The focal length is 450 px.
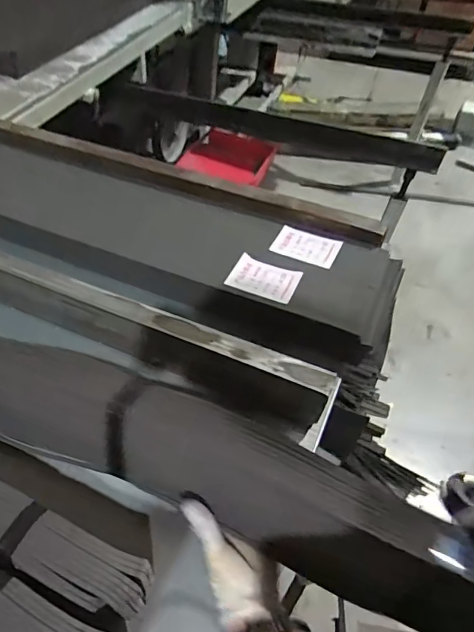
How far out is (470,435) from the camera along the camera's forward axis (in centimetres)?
174.9

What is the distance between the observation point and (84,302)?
25.80 inches

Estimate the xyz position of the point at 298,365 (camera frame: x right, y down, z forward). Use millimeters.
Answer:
(74, 72, 600)

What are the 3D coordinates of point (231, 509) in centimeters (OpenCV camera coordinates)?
(-0.7, 19.4, 42.1)

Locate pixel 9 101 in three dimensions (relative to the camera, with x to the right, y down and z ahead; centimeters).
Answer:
(-68.2, -61.0, 137.1)

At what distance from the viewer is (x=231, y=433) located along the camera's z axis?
41.6cm

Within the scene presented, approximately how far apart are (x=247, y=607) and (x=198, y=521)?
8.9cm

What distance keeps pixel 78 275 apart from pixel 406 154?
1.13 m

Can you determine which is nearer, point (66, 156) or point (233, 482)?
point (233, 482)

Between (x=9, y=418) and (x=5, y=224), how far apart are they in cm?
50.3

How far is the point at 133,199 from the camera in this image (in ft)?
3.19

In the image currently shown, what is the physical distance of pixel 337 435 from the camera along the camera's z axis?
155.5cm

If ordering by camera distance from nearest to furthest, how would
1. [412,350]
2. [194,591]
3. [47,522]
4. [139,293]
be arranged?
[47,522] → [194,591] → [139,293] → [412,350]

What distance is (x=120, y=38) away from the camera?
1.75 metres

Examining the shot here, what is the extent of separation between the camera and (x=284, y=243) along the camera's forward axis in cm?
84.4

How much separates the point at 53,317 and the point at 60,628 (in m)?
0.48

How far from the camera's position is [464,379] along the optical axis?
2124 mm

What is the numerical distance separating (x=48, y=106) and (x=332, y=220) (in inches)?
41.13

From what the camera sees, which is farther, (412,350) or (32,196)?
(412,350)

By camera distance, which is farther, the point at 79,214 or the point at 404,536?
the point at 79,214

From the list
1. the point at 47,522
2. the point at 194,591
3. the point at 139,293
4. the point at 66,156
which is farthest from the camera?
the point at 66,156

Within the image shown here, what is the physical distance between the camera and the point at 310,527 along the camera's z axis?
386 mm

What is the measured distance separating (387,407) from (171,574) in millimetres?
1383
